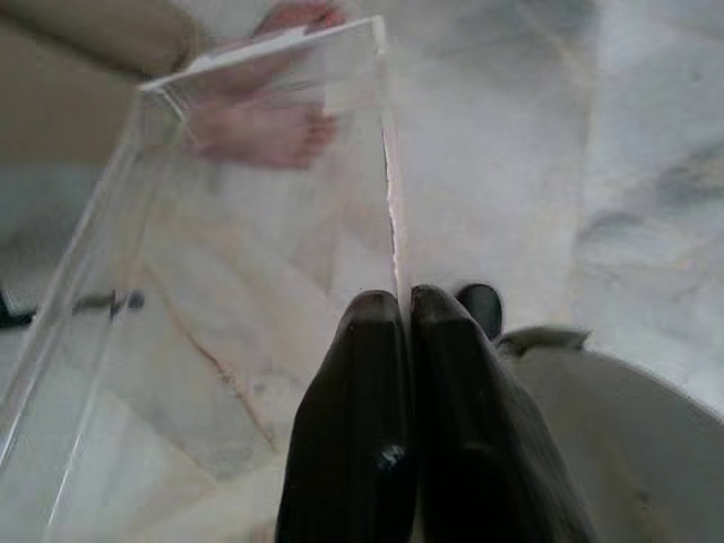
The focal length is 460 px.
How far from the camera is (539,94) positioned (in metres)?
0.64

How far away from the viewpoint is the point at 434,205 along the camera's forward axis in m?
0.65

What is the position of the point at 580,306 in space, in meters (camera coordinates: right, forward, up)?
(0.295, 0.625, -0.047)

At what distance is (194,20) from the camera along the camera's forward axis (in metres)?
0.52

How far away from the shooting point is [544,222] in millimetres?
633

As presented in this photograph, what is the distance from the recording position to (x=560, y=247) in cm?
63.0

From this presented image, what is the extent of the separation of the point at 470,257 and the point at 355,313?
22.85 inches

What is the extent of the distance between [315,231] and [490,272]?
0.855 ft

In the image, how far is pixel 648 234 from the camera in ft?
2.04

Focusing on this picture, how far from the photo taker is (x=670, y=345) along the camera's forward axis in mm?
613

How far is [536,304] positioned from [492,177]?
0.615 ft

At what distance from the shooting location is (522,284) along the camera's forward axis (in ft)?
2.08

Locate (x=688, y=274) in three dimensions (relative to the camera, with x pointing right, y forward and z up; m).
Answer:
(0.436, 0.614, -0.004)

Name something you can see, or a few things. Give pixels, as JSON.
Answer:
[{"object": "clear plastic container", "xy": [266, 51]}]

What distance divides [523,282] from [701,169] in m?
0.28
